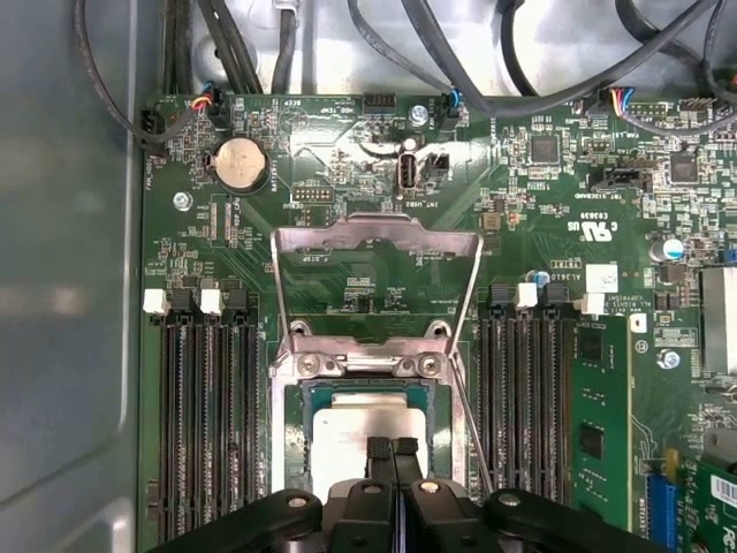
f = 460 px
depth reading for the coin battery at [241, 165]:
18 cm.
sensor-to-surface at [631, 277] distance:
18 cm.
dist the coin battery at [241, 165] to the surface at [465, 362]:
12 cm.
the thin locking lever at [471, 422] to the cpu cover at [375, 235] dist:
8 cm.
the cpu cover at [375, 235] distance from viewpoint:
18 cm.
